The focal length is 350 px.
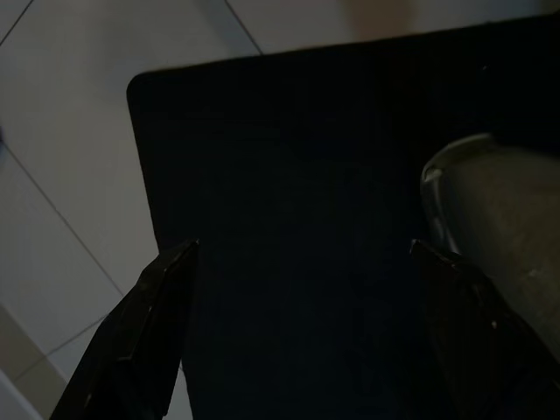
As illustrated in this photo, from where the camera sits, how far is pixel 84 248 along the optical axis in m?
0.767

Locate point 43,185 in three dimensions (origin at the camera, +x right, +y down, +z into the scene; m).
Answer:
(-0.515, -0.067, 0.766)

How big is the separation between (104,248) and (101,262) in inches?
1.30

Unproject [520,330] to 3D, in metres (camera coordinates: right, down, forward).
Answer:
(0.046, 0.022, 0.069)

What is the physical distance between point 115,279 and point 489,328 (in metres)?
0.793

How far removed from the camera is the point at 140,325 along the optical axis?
0.070m

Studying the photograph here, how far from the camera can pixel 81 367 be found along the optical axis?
0.066 metres

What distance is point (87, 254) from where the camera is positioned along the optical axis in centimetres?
76.6

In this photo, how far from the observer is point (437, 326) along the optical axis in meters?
0.094

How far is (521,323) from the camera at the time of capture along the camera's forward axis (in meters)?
0.070

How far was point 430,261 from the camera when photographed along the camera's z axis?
0.329ft

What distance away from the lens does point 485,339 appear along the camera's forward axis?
7.3 centimetres

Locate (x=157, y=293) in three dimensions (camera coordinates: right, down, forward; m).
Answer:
(-0.027, 0.017, 0.078)

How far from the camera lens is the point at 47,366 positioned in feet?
2.853

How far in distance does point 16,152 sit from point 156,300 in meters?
0.891
